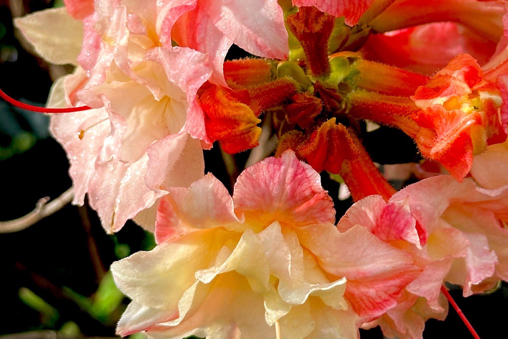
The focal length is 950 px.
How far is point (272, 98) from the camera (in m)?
0.186
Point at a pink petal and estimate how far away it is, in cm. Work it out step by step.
Pixel: (363, 266)
Edges: (309, 228), (400, 294)
Apparent span = √((400 − 309)² + (294 − 228)²) = 112 px
Real span ≈ 2.0 cm
Depth = focal length × real span ÷ apparent span = 950 × 2.0 ÷ 112 = 17.0 cm
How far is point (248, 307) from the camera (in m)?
0.178
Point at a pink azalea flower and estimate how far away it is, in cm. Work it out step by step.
Pixel: (262, 273)
Edges: (116, 263), (402, 287)
Apparent span = √((402 − 116)² + (287 − 263)²) = 287 px
Real span ≈ 5.1 cm
Depth = focal length × real span ÷ apparent span = 950 × 5.1 ÷ 287 = 16.9 cm
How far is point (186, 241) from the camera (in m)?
0.169
